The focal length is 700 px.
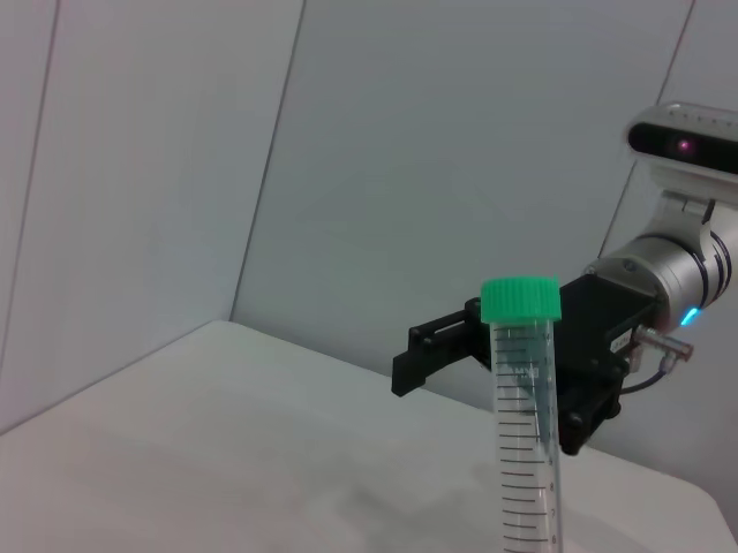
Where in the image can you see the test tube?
(525, 439)

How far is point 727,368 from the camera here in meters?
0.729

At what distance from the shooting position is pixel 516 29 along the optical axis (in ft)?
2.357

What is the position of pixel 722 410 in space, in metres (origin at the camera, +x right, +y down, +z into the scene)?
(0.375, 0.136, 0.738)

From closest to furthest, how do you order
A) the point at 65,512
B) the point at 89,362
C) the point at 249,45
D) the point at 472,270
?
the point at 65,512, the point at 89,362, the point at 249,45, the point at 472,270

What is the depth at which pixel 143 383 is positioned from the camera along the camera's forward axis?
0.624 metres

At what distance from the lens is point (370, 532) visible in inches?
19.89

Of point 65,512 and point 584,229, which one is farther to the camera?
point 584,229

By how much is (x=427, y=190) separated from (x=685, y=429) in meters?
0.373

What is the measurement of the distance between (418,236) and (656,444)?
0.339 meters

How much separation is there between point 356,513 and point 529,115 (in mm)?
437

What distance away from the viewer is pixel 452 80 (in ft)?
2.436

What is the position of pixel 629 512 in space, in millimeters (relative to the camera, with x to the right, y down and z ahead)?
(245, 212, 649)

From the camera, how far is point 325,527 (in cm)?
49.8

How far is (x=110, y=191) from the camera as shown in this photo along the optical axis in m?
0.530

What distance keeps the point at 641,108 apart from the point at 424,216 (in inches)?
9.49

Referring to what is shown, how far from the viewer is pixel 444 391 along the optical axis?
0.810 m

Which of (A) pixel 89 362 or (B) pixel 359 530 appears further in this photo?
(A) pixel 89 362
